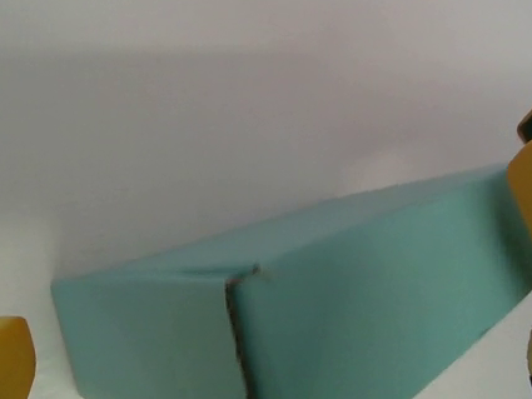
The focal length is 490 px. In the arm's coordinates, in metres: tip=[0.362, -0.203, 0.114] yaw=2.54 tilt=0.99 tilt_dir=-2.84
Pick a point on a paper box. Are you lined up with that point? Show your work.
Paper box: at (316, 309)
Spot straight below the gripper: (276, 340)
Offset right in the picture: about 0.011 m
Offset up in the picture: about 0.005 m
Picture right, in the arm's axes = (cos(yaw), sin(yaw)) = (cos(2.54), sin(2.54)) = (-0.824, 0.566)
Picture up, in the arm's axes = (-sin(yaw), cos(yaw)) = (-0.566, -0.824)
Move = offset right * picture right + offset up * picture up = 0.011 * (-0.824, 0.566) + 0.005 * (-0.566, -0.824) = (-0.012, 0.002) m
Goal = tip + move = (0.362, -0.203) + (-0.012, 0.002) = (0.350, -0.201) m
Distance to move = sqrt((-0.012)^2 + 0.002^2) = 0.012 m
Lined up (within 0.02 m)? 0.012 < 0.02, so yes
